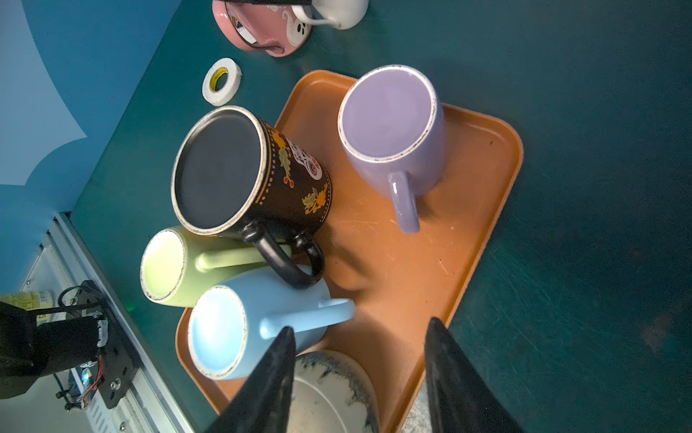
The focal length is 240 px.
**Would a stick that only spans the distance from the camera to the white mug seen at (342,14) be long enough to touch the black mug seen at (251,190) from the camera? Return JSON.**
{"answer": "yes"}

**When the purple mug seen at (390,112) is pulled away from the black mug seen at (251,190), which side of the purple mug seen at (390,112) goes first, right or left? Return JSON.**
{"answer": "right"}

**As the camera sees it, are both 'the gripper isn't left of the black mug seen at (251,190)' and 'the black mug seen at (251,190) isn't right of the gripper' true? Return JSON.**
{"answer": "yes"}

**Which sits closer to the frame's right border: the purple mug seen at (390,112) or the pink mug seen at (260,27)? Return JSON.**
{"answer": "the purple mug"}

